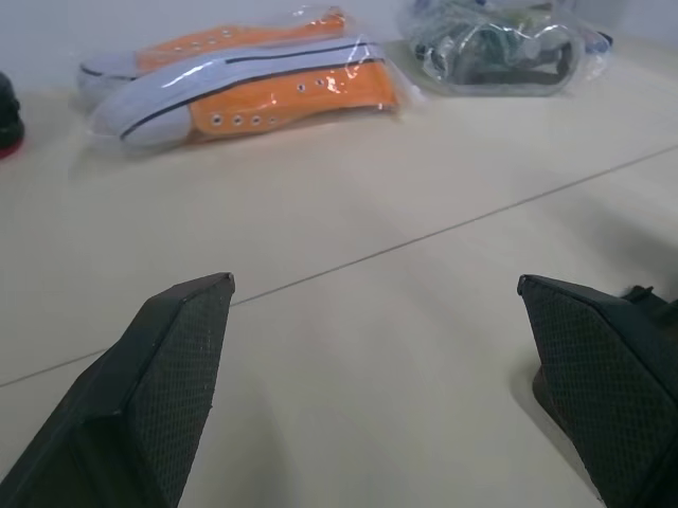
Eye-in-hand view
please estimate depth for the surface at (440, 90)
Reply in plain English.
471mm from the camera.
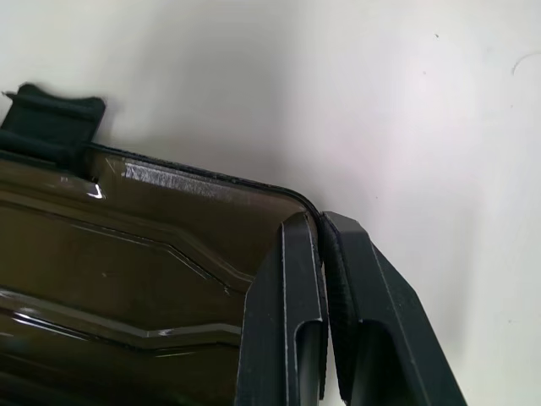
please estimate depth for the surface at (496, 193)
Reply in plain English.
109mm from the camera.
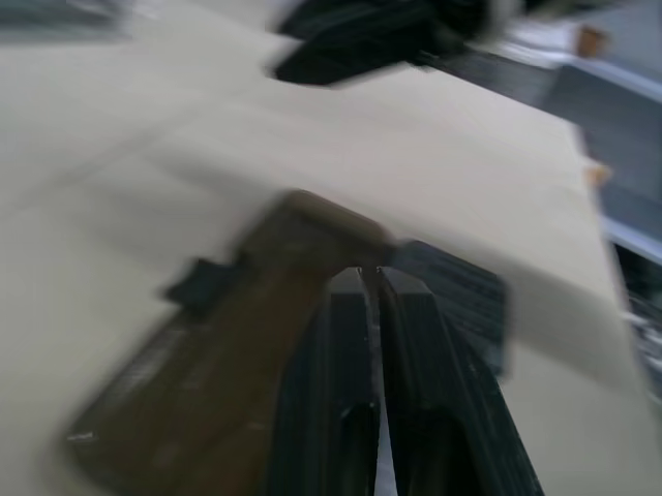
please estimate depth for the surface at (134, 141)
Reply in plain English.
303mm from the camera.
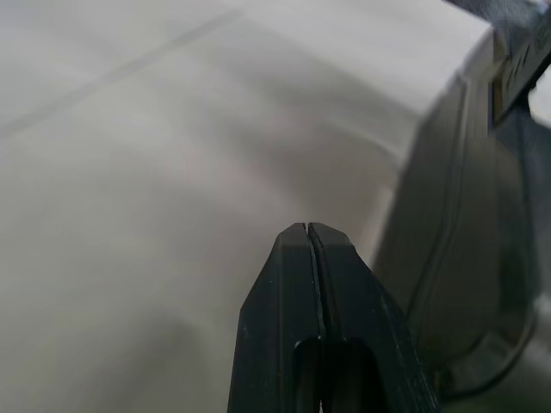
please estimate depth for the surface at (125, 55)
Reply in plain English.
214mm from the camera.
